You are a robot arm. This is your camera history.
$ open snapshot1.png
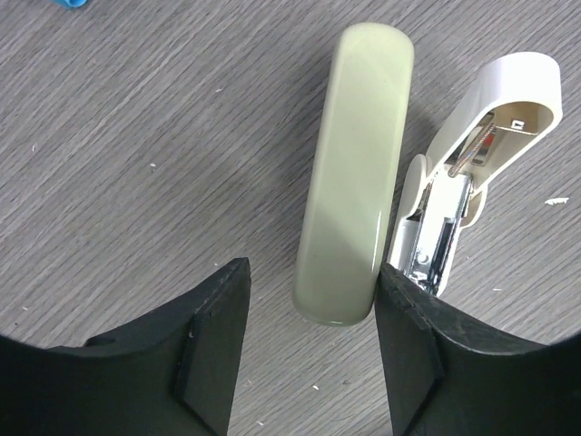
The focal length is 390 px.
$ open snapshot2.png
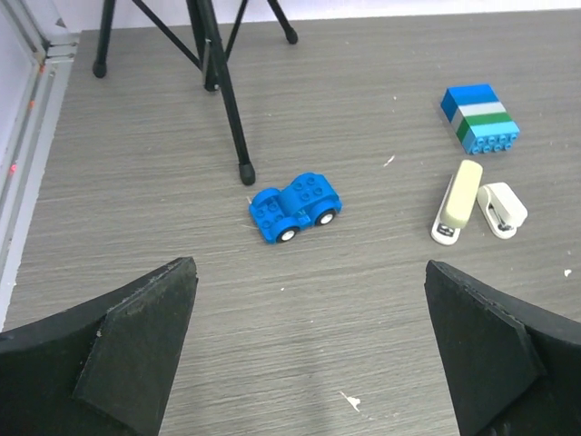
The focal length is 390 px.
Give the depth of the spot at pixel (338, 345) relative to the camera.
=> 375 mm.
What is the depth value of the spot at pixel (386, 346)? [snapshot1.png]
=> 114 mm.
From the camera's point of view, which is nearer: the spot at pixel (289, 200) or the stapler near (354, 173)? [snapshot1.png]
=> The stapler near (354, 173).
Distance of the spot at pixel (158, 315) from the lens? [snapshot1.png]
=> 91 mm.
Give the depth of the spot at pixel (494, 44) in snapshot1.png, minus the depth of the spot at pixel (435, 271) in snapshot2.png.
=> 24 mm.
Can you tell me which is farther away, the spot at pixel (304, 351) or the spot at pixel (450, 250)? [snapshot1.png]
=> The spot at pixel (304, 351).
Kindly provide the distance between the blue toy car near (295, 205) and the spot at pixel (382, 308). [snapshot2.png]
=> 139 mm.
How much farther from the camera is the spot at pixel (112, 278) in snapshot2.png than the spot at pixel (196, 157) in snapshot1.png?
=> 238 mm.
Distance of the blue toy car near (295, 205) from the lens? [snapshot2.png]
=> 419 mm.
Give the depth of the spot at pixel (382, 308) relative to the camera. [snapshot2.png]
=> 394 mm.
